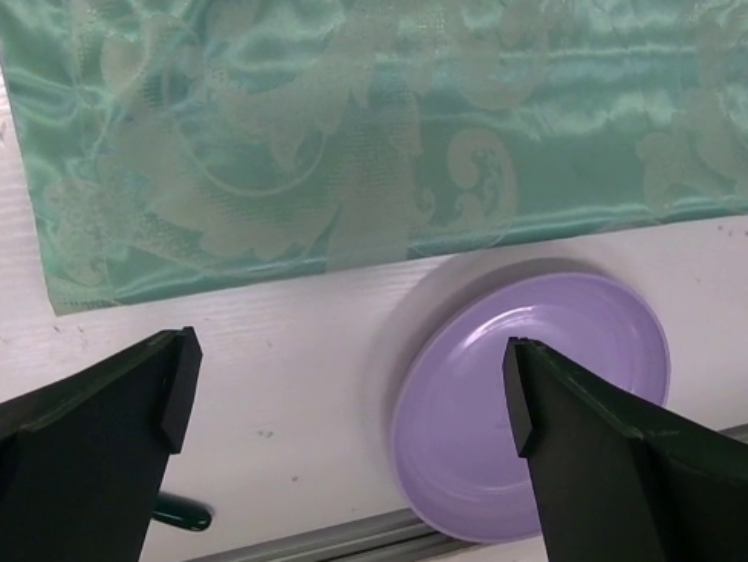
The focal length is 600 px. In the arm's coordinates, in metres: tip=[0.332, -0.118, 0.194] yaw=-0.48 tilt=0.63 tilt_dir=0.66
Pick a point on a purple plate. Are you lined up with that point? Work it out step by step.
Purple plate: at (461, 473)
Where the gripper would land if lowered vertically: (264, 210)
Gap right in the image: about 0.123 m
Gap up in the image: about -0.189 m
Image right, in the arm's axes = (cos(yaw), sin(yaw)) = (cos(-0.48), sin(-0.48)) = (0.887, -0.462)
Image up, in the arm's axes = (-sin(yaw), cos(yaw)) = (0.462, 0.887)
Move = gap right * image right + gap up * image up = 0.123 * (0.887, -0.462) + (-0.189) * (0.462, 0.887) = (0.022, -0.224) m
Target = tip + move = (0.332, -0.118) + (0.022, -0.224) = (0.354, -0.342) m
Length of the move = sqrt(0.022^2 + (-0.224)^2) = 0.225 m
Lined up (within 0.02 m)? 0.225 >= 0.02, so no
